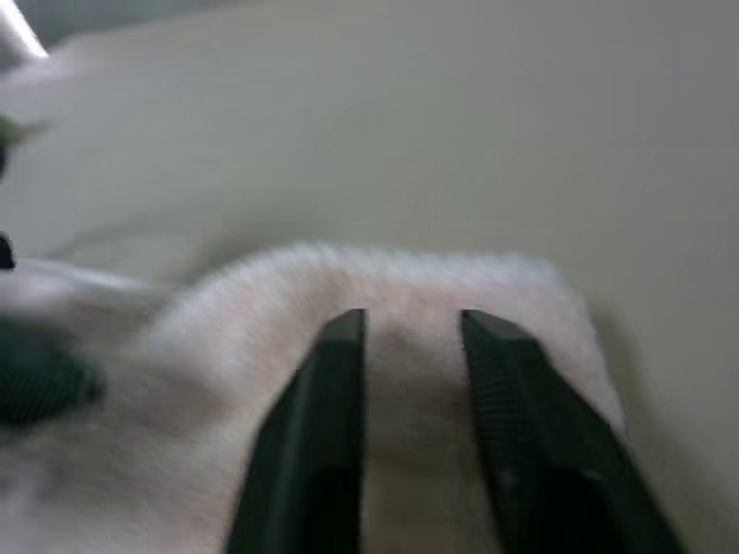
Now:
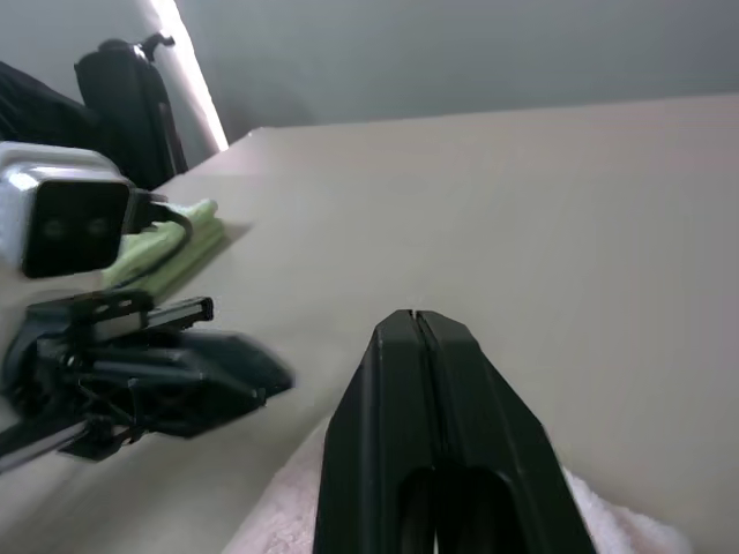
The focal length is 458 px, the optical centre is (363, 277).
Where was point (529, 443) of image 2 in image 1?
on the gripper
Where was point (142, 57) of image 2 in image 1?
out of view
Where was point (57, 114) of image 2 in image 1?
out of view
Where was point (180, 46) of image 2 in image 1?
out of view
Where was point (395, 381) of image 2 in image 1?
on the gripper
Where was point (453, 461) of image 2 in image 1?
on the gripper
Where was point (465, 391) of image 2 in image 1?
on the gripper
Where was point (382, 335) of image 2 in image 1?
on the gripper
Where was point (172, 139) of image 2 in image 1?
out of view
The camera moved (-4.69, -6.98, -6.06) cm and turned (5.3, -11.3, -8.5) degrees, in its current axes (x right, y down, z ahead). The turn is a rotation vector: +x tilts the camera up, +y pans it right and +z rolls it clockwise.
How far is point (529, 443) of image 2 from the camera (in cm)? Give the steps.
Match in image 1: it moves with the camera, so can't triangulate
Estimated depth ≈ 6.2 cm
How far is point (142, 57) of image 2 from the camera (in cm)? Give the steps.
Match in image 1: out of view, so can't triangulate
Estimated depth ≈ 86.2 cm
